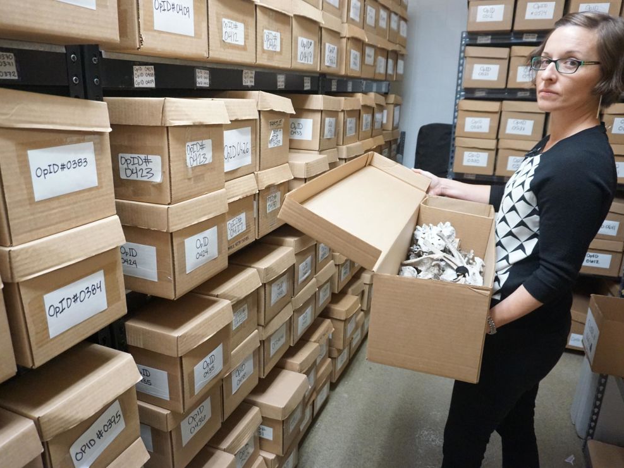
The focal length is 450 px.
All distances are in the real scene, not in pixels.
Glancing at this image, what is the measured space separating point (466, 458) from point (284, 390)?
0.65 m

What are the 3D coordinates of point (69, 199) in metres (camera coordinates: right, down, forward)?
(-0.41, -0.06, 0.74)

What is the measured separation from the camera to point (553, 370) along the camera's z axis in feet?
8.24

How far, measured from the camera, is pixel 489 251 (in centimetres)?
114

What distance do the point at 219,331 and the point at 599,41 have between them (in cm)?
114

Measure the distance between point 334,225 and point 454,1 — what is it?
283 centimetres

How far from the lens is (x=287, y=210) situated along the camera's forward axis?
1017 mm

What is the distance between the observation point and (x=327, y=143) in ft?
6.19

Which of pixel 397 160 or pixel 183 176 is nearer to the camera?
pixel 183 176

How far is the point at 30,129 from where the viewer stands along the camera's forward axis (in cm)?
66

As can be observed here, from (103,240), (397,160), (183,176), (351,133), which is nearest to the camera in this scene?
(103,240)

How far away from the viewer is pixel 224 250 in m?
1.16

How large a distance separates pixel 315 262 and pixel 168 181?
3.45 ft

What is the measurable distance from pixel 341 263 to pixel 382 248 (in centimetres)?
121

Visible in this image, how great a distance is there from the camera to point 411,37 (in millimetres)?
3277

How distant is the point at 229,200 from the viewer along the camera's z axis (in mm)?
1181

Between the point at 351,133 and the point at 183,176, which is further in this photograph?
the point at 351,133

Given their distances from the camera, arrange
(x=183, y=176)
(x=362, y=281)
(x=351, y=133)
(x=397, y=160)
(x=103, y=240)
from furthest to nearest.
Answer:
(x=397, y=160) → (x=362, y=281) → (x=351, y=133) → (x=183, y=176) → (x=103, y=240)

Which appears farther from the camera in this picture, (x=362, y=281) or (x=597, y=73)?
(x=362, y=281)

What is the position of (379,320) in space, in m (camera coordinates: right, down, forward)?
(0.15, 0.19, 0.99)

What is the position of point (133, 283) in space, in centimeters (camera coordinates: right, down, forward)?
(-41, 11, 102)

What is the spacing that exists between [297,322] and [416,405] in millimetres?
839

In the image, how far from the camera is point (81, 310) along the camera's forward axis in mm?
784
